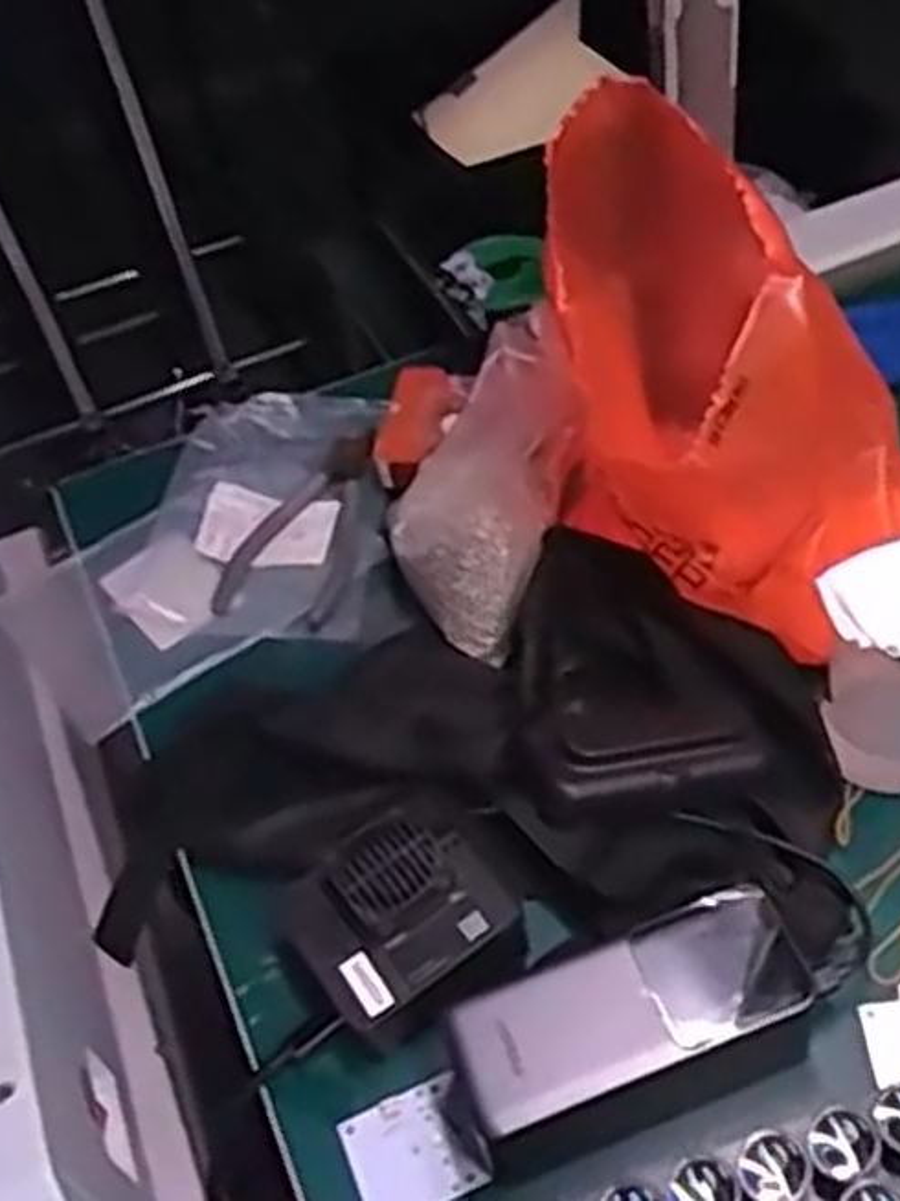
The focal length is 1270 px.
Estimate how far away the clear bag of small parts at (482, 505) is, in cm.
61.5
